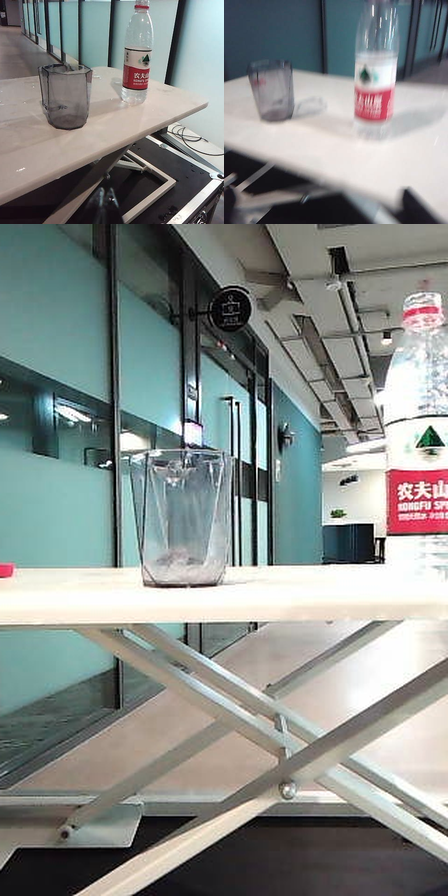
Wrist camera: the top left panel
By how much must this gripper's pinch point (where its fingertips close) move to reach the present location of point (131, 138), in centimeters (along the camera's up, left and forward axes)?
(-0.9, -3.8, 27.8)

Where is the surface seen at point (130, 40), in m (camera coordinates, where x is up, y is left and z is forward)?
(0.156, -0.041, 0.462)

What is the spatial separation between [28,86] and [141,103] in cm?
30.4

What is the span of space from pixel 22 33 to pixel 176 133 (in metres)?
6.854

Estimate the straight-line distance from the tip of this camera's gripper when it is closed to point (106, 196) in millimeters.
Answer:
602

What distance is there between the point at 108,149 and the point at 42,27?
567.7 centimetres

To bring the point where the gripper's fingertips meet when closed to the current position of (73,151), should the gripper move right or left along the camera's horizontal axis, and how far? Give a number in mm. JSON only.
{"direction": "left", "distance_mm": 54}

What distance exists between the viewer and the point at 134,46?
461 millimetres

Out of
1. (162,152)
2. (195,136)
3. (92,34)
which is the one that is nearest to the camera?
(162,152)

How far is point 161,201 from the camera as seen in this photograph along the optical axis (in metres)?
0.645

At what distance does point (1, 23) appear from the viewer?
24.403 feet

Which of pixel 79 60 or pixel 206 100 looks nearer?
pixel 206 100

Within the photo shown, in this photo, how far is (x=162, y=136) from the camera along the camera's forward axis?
179.0 cm

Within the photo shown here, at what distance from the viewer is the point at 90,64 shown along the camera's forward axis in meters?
3.216

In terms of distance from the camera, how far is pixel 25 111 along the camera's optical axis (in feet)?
1.445

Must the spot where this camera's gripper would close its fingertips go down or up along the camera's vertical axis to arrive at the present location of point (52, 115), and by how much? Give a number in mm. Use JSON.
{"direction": "up", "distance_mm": 33}

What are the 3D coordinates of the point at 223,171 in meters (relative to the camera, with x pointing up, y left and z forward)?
(-0.406, -0.765, 1.417)

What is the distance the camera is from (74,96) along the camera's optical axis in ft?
1.161

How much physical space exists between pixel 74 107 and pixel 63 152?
0.269 ft

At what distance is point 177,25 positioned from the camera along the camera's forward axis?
56.94 inches

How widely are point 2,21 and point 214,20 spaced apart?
7.924 meters

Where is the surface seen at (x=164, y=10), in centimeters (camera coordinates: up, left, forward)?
(72.9, -37.5, 150.2)

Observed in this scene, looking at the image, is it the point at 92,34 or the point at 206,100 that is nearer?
the point at 206,100

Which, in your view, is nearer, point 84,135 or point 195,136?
point 84,135

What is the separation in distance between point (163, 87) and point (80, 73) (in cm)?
38.0

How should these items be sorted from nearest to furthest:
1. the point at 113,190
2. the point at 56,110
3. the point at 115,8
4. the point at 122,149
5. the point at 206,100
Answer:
1. the point at 56,110
2. the point at 122,149
3. the point at 206,100
4. the point at 113,190
5. the point at 115,8

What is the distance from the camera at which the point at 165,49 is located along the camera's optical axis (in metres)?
1.554
